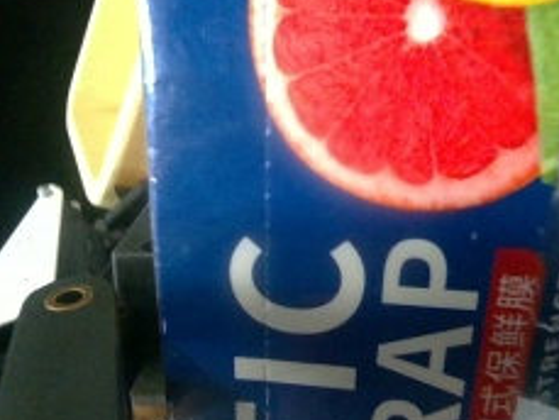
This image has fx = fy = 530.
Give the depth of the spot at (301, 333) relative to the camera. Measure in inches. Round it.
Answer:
3 inches.
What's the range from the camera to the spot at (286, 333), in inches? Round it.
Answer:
3 inches.
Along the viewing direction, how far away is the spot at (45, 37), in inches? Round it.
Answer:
41 inches.
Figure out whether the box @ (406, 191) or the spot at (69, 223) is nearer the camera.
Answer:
The box @ (406, 191).
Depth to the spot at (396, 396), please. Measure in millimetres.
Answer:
73 millimetres.
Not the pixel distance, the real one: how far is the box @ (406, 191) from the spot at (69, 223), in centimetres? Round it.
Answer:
26 centimetres.
